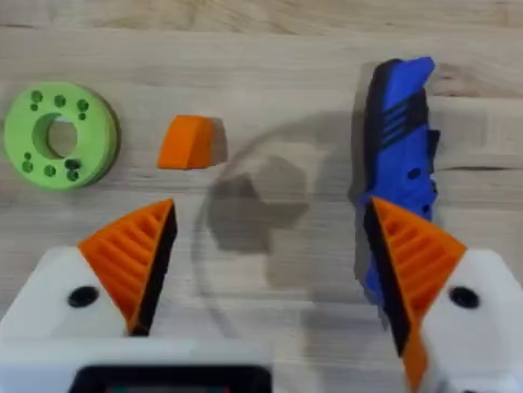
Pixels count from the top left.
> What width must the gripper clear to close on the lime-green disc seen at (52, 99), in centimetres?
9.0 cm.
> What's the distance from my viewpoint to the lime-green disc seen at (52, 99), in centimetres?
32.1 cm.
